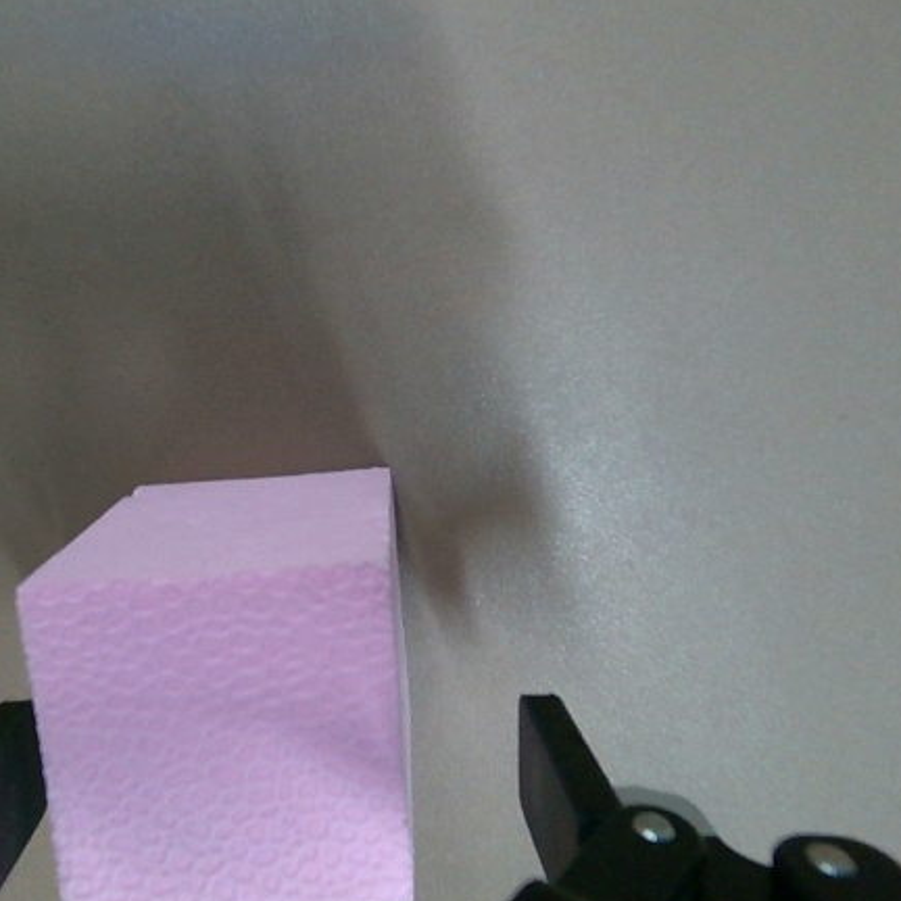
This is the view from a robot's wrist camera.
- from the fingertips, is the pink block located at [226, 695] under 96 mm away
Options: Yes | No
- Yes
